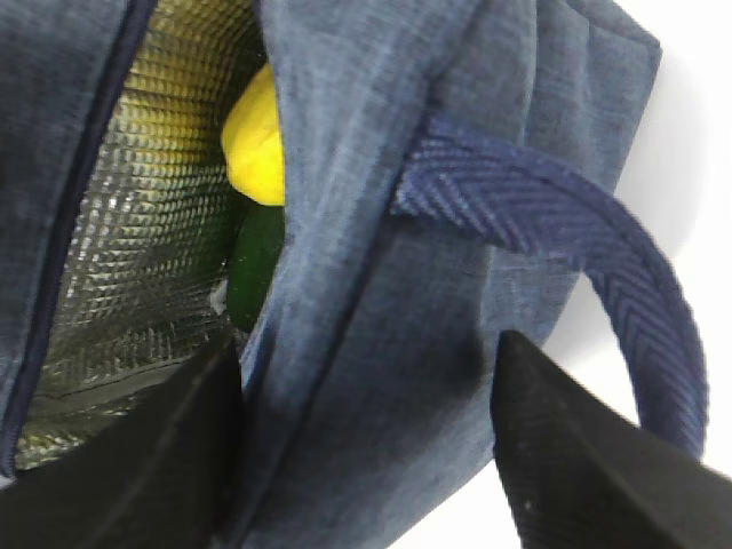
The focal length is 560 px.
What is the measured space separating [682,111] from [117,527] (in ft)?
0.781

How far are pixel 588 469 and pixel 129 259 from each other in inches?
7.75

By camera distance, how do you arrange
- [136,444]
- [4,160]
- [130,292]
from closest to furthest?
1. [136,444]
2. [4,160]
3. [130,292]

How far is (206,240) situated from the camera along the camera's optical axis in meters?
0.269

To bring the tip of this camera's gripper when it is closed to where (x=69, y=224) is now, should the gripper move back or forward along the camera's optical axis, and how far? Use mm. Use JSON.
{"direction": "forward", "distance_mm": 66}

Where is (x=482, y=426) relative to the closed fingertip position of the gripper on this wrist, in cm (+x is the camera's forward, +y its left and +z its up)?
(1.8, -2.9, -1.7)

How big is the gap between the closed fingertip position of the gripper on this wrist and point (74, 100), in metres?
0.115

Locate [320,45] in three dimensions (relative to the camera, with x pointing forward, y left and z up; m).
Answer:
(0.098, 0.008, 0.036)

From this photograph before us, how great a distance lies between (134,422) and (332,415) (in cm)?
3.4

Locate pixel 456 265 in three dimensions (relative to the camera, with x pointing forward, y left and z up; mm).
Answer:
(109, -17, -2)

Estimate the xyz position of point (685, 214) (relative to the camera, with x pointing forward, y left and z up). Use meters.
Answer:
(0.224, -0.125, 0.016)

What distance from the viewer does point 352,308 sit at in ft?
0.321

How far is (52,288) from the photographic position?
18.7 cm

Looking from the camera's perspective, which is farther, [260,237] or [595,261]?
[260,237]

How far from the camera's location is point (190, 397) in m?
0.090

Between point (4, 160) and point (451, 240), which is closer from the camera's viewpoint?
point (451, 240)

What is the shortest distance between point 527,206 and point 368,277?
0.099 ft

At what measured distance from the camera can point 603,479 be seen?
69mm

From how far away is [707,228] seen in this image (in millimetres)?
220

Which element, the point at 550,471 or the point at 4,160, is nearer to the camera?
the point at 550,471

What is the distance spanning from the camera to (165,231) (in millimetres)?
236

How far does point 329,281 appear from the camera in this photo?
3.78 inches

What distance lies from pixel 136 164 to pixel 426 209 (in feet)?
0.478

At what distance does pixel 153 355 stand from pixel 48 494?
0.690ft

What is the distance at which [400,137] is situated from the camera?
0.308ft

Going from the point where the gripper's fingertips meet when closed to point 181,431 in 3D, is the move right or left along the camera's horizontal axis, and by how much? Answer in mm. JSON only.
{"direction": "left", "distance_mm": 27}

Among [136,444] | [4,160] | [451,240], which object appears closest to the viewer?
[136,444]
